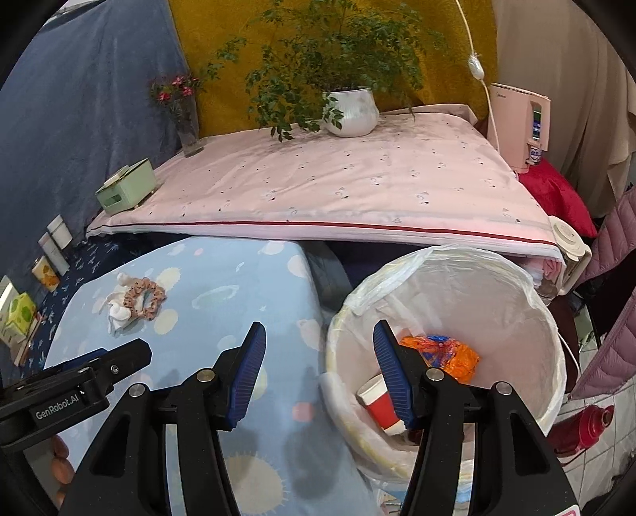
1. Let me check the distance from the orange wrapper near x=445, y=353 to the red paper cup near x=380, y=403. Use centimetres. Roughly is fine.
13
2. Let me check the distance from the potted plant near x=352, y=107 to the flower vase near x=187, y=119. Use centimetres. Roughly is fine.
78
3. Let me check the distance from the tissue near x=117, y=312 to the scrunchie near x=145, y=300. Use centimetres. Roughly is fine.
6
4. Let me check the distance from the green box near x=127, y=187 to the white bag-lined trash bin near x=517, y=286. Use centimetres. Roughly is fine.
85
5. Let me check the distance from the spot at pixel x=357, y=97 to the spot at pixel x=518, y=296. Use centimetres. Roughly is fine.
57
